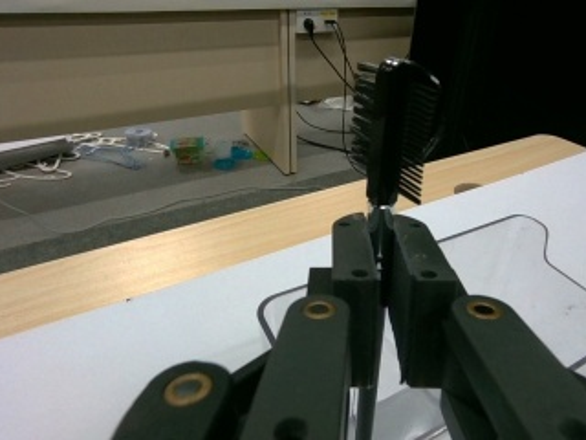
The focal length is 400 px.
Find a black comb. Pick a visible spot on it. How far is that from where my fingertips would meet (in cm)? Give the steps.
Where the fingertips would meet: at (378, 246), depth ≈ 11.4 cm
Black comb: at (396, 87), depth ≈ 9.8 cm
Forward = object depth - fingertip depth = 9.8 - 11.4 = -1.6 cm
Right of the fingertips ≈ 0.3 cm
Down from the fingertips ≈ -4.0 cm
Distance = √(forward² + right² + down²) = √((-1.6)² + 0.3² + (-4.0)²) = 4.3 cm
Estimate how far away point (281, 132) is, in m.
1.77
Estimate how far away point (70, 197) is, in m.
1.60
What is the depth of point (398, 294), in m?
0.09
